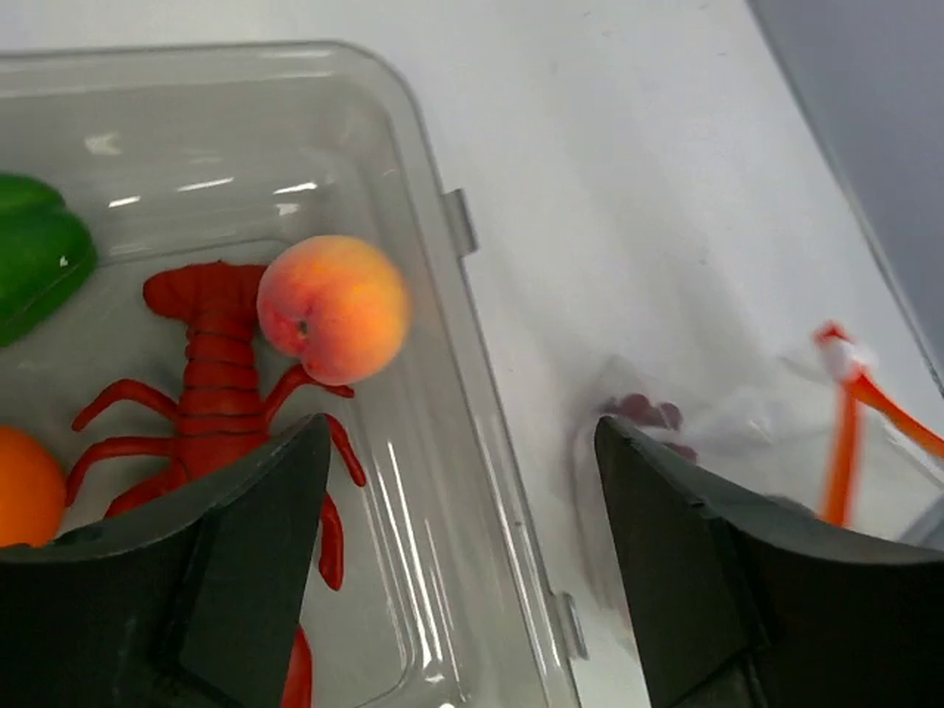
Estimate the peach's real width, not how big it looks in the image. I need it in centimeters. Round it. 8
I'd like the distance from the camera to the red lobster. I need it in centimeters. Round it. 30
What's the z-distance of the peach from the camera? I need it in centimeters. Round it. 28
